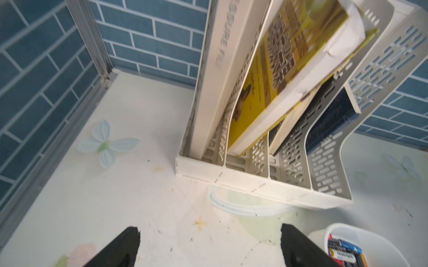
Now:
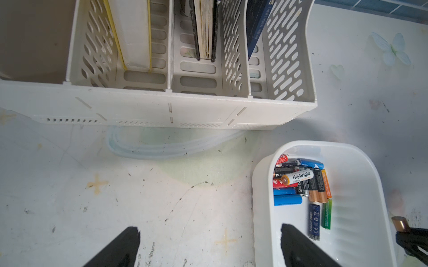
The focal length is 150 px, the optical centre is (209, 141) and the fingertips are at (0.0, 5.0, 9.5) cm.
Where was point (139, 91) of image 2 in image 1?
[253, 175]
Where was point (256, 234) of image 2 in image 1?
out of view
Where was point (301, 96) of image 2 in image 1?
[341, 193]
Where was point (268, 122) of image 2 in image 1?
[316, 205]
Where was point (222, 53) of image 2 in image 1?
[280, 153]
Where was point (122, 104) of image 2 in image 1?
[239, 178]
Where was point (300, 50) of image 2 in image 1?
[336, 164]
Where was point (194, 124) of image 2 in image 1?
[265, 196]
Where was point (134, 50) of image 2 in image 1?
[240, 147]
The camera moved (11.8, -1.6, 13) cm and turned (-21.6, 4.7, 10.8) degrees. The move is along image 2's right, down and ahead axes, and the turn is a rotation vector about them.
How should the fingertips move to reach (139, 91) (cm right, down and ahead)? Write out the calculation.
Same point in image 1: (253, 175)
Lens distortion: small
With the camera's turn undone = (253, 175) rotated by (21.6, -4.7, -10.8) degrees = (240, 110)
Parallax in x = 240 - 139 = 101 px
Pixels from centre = 240 - 209 = 31 px
Depth = (focal length × move right - pixels from centre × move ahead) / parallax = (150 × 11.8 - 31 × 13) / 101 = (1770 - 403) / 101 = 1367 / 101 = 13.5 cm
Right of the camera ≈ -6.4 cm
Down from the camera ≈ -4.2 cm
From the fingertips = (right, down, depth) - fingertips = (-6.4, -4.2, 13.5) - (0.0, 5.0, 9.5) = (-6.4, -9.2, 4.0) cm
Would closing now pinch that exact spot? no
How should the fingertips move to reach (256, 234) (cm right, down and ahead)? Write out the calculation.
Same point in image 1: out of view, so can't triangulate
Depth by eye ≈ 19.9 cm
Right of the camera ≈ 6.2 cm
Down from the camera ≈ 11.6 cm
From the fingertips = (right, down, depth) - fingertips = (6.2, 11.6, 19.9) - (0.0, 5.0, 9.5) = (6.2, 6.6, 10.4) cm
Would closing now pinch that exact spot? no
